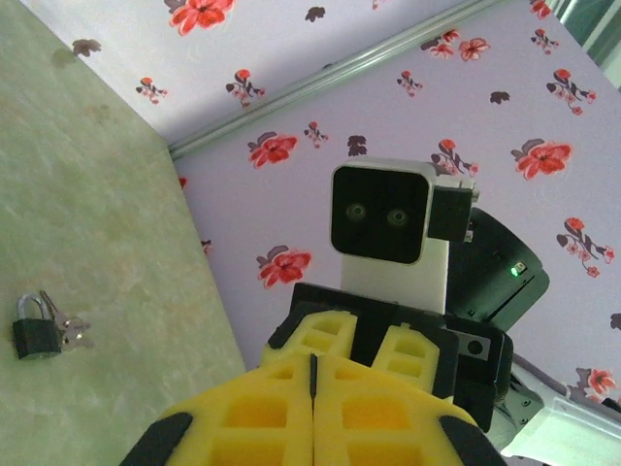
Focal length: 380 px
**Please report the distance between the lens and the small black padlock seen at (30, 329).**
0.278 metres.

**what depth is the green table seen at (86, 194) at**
0.454 metres.

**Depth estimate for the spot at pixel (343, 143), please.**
0.857 metres.

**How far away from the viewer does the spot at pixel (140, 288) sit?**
0.475 metres.

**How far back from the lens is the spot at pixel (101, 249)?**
0.432 metres.

